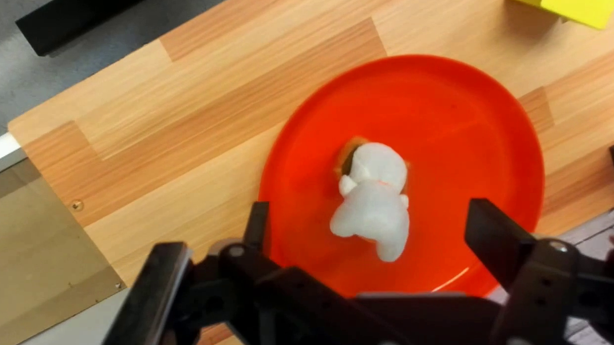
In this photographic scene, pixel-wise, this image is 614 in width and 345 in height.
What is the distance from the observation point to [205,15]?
222 millimetres

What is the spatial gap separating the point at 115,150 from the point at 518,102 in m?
0.26

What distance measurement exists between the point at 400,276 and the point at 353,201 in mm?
88

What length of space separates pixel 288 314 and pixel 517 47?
0.812 feet

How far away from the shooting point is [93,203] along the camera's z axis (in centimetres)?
24.2

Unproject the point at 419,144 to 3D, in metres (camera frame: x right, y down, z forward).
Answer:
(0.078, -0.019, 0.252)

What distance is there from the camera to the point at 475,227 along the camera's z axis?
15.4cm

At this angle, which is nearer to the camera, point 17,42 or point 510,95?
point 510,95

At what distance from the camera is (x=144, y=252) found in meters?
0.25

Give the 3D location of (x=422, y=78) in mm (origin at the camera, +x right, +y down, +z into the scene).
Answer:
(76, -62, 237)

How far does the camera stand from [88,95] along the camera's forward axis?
0.747 ft

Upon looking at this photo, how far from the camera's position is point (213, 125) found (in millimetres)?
238

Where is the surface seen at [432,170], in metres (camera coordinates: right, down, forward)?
(0.089, -0.002, 0.257)

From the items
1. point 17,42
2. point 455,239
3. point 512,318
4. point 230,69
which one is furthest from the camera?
point 17,42

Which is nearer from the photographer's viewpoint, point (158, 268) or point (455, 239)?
point (158, 268)

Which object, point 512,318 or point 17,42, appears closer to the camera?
point 512,318

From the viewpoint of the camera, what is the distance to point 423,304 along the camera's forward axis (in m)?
0.09

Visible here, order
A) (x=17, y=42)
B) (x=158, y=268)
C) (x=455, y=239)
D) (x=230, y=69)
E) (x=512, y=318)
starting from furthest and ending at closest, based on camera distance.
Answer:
(x=17, y=42) > (x=455, y=239) > (x=230, y=69) > (x=158, y=268) > (x=512, y=318)

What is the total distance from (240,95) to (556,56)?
218mm

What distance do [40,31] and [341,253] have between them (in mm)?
797

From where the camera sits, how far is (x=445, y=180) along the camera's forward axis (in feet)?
0.85

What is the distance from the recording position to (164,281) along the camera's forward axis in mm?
98

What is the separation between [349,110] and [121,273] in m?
0.19
